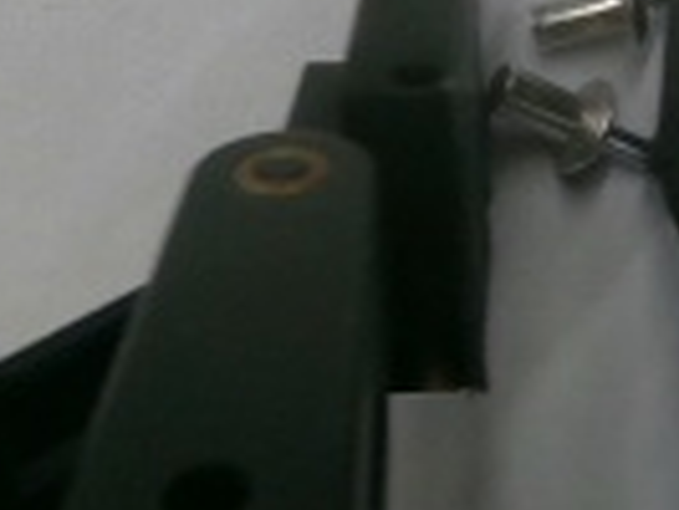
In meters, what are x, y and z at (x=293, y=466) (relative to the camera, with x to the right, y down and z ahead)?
(-0.002, 0.010, 0.056)

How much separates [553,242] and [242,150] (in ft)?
0.128

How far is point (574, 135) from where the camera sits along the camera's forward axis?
102mm

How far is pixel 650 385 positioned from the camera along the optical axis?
0.105 m

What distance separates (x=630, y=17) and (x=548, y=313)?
30 millimetres

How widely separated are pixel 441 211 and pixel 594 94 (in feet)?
0.107

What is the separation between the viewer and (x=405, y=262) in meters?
0.080

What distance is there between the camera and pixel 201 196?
0.074m

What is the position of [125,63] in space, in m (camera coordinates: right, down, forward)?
(-0.020, -0.019, 0.109)

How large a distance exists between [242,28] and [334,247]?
45mm

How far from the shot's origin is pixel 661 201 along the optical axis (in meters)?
0.104

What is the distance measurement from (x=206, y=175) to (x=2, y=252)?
0.042 m

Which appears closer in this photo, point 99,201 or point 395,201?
point 395,201

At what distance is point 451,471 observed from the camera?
107 millimetres

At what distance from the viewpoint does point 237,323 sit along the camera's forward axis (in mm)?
65

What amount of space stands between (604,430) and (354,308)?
0.161 ft

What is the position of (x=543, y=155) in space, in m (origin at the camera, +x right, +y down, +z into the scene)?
(0.020, -0.010, 0.105)

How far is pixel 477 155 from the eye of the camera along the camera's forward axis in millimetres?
81

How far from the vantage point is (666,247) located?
104mm

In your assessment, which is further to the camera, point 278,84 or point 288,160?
point 278,84
